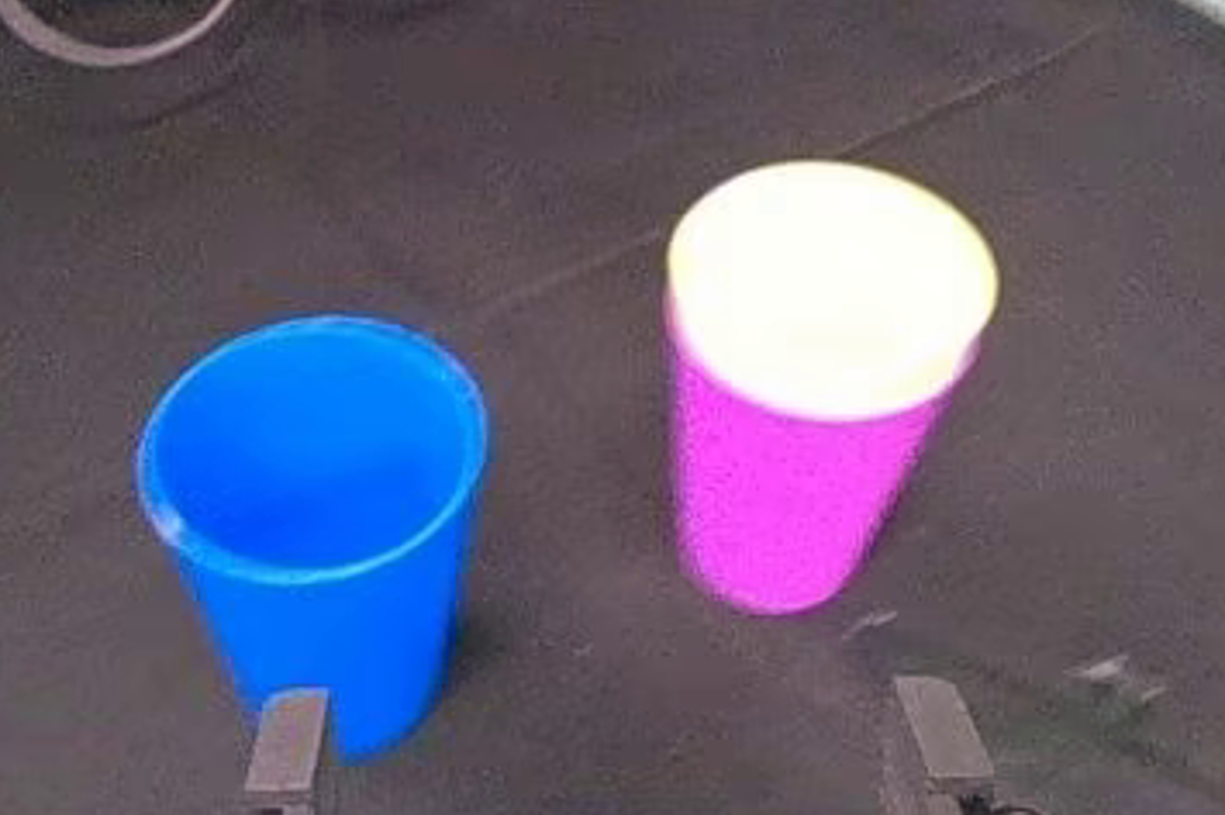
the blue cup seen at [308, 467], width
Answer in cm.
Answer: Roughly 6.0 cm.
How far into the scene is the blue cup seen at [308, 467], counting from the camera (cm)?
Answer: Roughly 29.9 cm.
